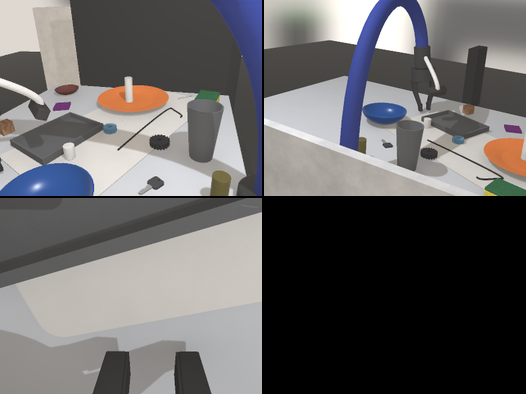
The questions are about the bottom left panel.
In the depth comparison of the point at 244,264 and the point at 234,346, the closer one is the point at 244,264.
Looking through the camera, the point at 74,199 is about 0.093 meters away.
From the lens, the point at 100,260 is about 0.107 meters away.
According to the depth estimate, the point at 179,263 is 0.102 meters from the camera.
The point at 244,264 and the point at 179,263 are 0.025 meters apart.
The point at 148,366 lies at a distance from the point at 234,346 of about 0.044 meters.
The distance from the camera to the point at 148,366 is 0.135 meters.
